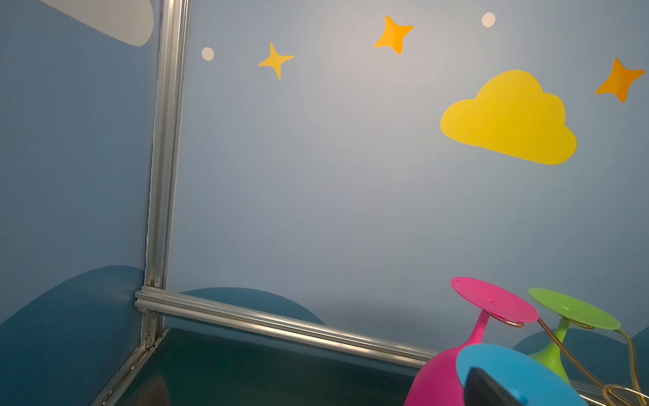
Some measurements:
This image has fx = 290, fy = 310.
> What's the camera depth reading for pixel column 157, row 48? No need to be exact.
48cm.
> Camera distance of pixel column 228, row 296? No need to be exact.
61cm.
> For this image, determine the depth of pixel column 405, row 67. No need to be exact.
52cm.
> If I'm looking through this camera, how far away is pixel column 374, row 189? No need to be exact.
56cm.
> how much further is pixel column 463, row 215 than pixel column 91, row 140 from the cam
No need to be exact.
20cm.
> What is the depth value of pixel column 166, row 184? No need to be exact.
53cm.
